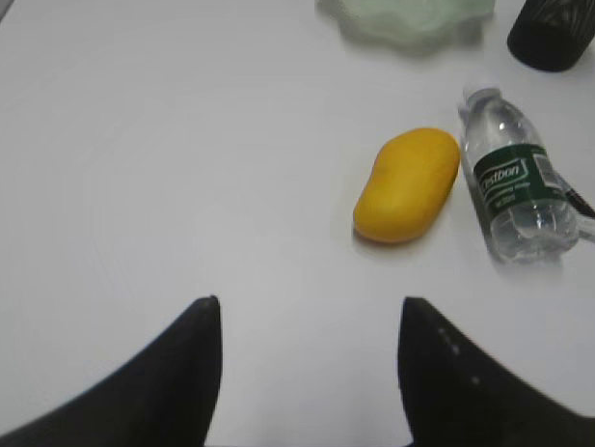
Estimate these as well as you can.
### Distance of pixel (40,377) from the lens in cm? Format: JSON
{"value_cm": 31.8}

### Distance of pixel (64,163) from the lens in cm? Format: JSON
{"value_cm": 40.5}

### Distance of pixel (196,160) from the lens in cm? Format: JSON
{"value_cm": 41.6}

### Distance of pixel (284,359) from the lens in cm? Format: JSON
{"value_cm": 33.4}

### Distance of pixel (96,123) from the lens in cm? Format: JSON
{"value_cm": 43.0}

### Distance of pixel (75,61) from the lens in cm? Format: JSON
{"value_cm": 46.9}

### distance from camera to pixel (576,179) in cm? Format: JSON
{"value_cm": 43.3}

